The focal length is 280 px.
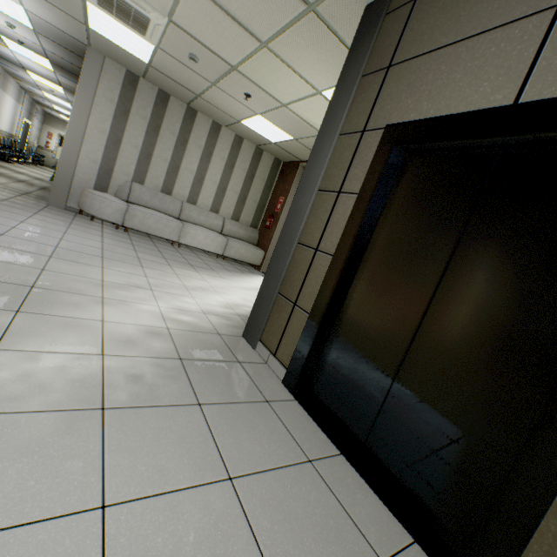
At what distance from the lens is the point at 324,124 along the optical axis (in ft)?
8.53

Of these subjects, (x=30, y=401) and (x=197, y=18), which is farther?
(x=197, y=18)

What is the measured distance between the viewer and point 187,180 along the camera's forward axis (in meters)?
7.27

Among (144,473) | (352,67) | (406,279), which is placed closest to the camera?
(144,473)

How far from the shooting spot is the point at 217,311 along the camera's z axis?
340cm

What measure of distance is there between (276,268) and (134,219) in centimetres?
482

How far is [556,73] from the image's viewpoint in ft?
4.25

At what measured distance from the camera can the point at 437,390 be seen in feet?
4.93

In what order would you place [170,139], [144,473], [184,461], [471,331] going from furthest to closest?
[170,139] → [471,331] → [184,461] → [144,473]

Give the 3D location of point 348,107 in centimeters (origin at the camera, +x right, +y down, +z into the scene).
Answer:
(60, -147, 239)

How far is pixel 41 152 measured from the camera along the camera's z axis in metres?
18.8

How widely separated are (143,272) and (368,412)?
3.28m

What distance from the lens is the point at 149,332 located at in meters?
2.28

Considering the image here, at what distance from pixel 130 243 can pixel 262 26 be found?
405 centimetres

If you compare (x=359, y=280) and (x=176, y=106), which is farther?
(x=176, y=106)

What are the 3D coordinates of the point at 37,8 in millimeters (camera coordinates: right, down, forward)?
(-4155, -4666, 4809)

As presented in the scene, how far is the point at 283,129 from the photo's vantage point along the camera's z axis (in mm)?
5973

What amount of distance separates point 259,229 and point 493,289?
7.67 m

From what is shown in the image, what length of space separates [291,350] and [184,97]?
6.53 meters

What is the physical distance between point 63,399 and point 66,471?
409 mm

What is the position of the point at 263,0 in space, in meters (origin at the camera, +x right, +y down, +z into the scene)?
(-0.16, -2.85, 2.86)

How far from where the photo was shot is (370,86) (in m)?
2.26
